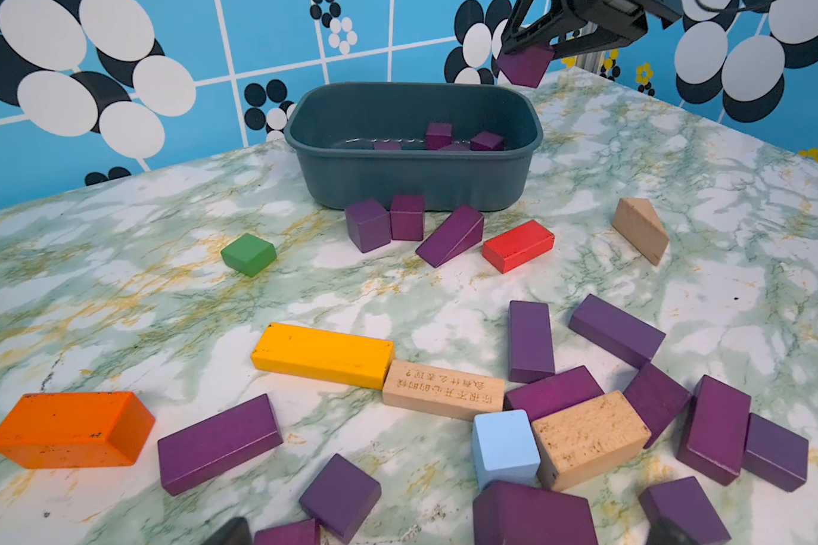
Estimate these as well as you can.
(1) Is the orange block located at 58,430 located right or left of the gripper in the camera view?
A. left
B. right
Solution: A
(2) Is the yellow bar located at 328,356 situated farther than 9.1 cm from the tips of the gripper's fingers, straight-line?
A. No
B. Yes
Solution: B
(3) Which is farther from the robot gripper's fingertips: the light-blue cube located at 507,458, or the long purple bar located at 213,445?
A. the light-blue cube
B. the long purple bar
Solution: B
